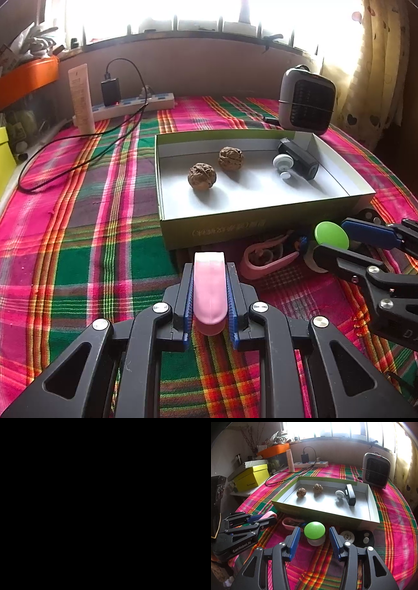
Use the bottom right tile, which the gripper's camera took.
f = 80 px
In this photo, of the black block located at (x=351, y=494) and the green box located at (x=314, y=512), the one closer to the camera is the green box.
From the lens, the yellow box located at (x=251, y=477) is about 12.9 inches away.
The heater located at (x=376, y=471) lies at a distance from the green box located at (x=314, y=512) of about 10.7 inches.
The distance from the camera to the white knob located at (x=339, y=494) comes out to 7.6 inches.
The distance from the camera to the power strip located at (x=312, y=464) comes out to 17.2 inches.
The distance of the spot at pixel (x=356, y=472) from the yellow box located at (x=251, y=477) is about 23.5 inches.
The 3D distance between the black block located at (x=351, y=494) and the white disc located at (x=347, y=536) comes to 4.2 inches.
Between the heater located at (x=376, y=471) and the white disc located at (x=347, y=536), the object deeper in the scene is the heater.
